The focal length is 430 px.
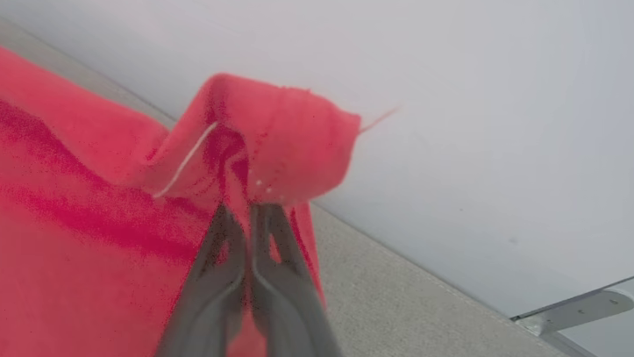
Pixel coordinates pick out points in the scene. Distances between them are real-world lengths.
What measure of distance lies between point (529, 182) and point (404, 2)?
0.765ft

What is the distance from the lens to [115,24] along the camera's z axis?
1.640 ft

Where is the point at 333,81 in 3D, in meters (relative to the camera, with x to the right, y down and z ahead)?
(0.017, -0.102, 0.460)

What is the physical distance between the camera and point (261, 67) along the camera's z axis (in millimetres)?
477

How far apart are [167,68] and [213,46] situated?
0.094 metres

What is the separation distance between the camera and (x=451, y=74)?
0.411 meters

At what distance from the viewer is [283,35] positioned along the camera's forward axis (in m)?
0.433

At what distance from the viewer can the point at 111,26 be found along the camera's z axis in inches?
19.86

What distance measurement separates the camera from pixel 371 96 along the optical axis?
462 millimetres

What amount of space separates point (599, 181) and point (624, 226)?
6.8cm

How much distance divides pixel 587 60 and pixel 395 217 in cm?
30.0

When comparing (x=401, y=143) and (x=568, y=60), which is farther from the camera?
(x=401, y=143)

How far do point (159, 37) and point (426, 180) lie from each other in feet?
1.179

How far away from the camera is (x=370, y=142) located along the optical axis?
1.680 feet

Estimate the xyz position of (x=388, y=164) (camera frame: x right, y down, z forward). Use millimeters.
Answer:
(81, -17, 533)

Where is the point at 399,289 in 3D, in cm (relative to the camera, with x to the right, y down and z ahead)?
(6.7, 9.3, 39.7)

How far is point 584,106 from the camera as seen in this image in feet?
1.291

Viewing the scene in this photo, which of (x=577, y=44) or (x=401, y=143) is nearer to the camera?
(x=577, y=44)

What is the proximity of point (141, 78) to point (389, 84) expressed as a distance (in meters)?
0.340

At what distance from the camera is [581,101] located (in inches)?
15.42
